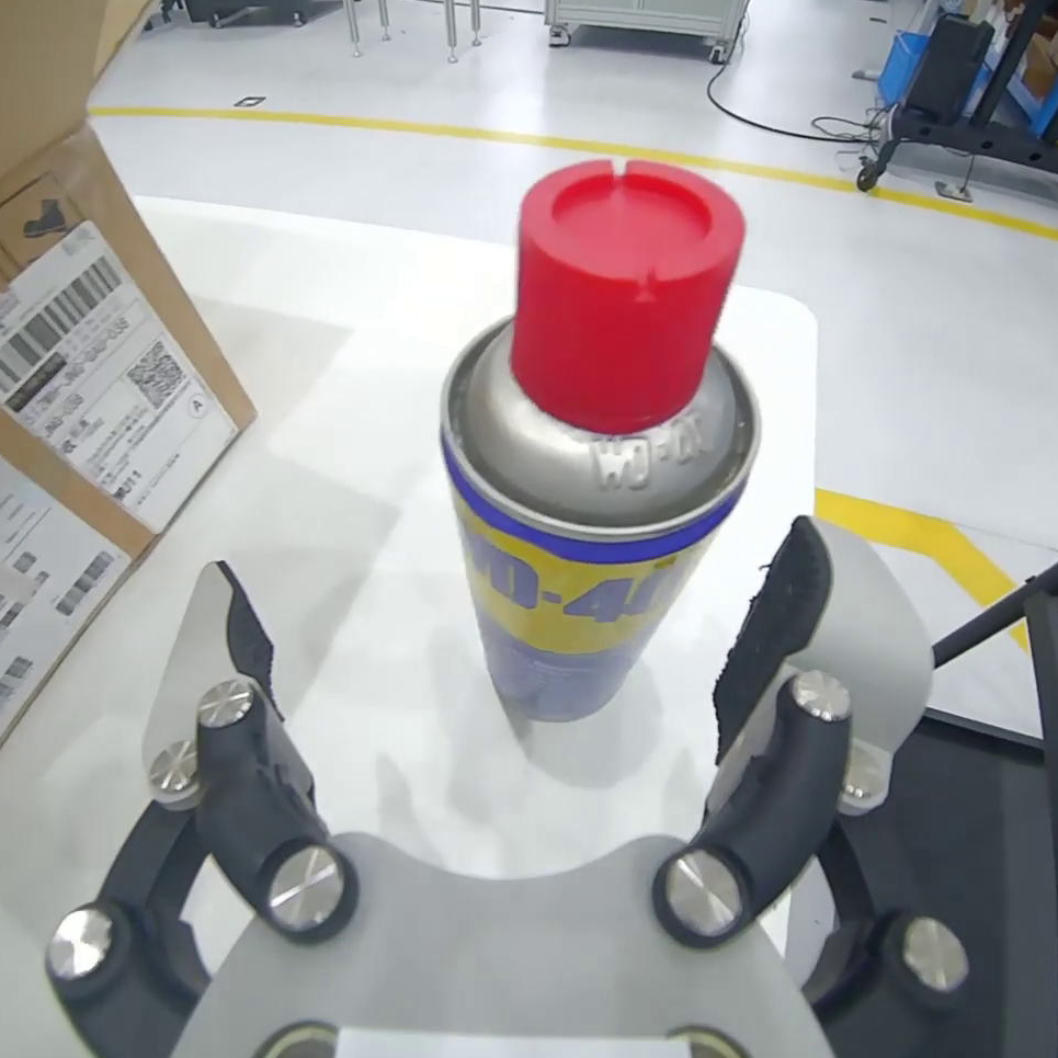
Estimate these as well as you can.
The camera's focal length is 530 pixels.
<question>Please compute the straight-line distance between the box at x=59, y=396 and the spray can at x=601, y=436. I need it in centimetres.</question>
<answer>That's roughly 24 centimetres.</answer>
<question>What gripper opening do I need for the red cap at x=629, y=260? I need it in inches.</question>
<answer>The red cap at x=629, y=260: about 1 inch.</answer>
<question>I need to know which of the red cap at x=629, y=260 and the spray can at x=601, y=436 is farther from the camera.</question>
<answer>Farther: the spray can</answer>
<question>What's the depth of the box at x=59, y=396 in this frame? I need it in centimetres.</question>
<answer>The depth is 20 centimetres.</answer>
